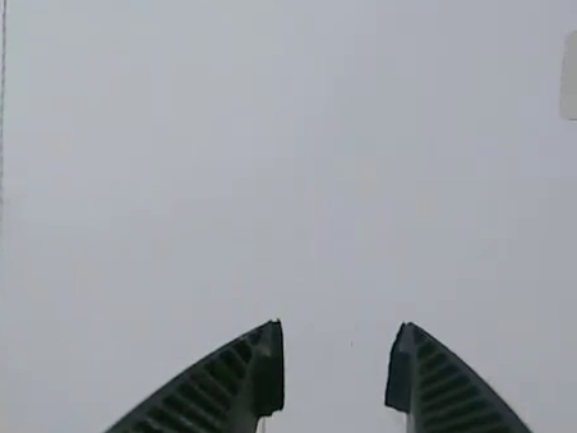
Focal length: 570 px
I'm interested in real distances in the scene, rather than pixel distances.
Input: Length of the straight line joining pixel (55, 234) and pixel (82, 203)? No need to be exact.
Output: approx. 4 centimeters
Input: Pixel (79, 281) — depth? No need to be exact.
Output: approx. 52 centimeters
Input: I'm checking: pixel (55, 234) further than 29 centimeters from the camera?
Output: yep
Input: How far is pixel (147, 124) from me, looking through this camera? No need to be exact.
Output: approx. 50 centimeters
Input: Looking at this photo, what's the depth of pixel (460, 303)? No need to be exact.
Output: approx. 38 centimeters
